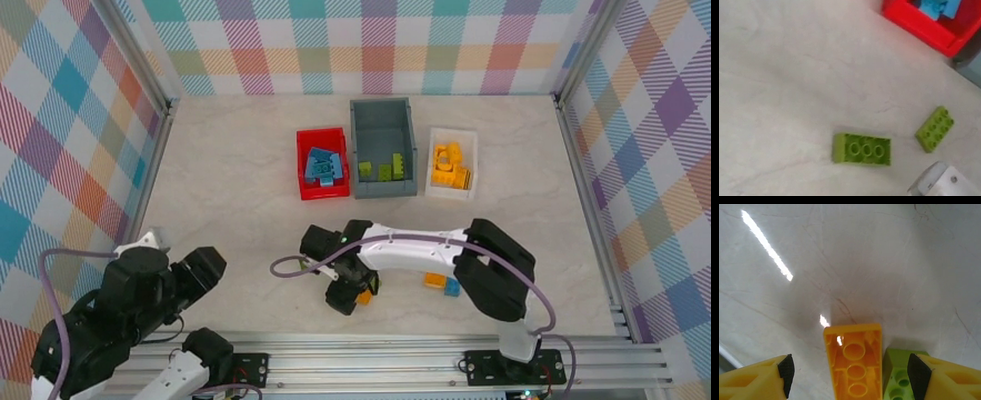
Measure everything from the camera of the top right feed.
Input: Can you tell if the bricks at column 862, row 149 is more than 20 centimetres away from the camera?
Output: Yep.
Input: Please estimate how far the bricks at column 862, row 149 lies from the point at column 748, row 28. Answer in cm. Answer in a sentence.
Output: The estimated distance from the point at column 748, row 28 to the bricks at column 862, row 149 is 16.9 centimetres.
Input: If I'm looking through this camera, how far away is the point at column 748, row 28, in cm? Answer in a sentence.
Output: From the viewpoint of this photo, the point at column 748, row 28 is 36.6 centimetres away.
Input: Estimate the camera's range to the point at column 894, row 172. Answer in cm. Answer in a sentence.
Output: The point at column 894, row 172 sits 43.3 centimetres from the camera.
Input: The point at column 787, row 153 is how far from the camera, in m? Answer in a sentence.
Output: From the viewpoint of this photo, the point at column 787, row 153 is 0.362 metres away.
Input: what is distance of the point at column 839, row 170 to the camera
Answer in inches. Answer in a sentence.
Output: The point at column 839, row 170 has a depth from the camera of 15.4 inches.
